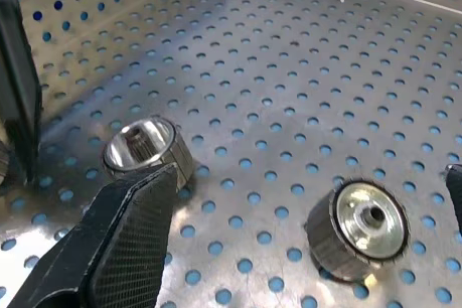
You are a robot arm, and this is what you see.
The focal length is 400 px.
> Turning the picture 90 degrees clockwise into portrait, which half would hold the metal roller, the top or bottom?
bottom
> Seen through the back of a slide of this image, which side holds the metal roller, right or left?
left
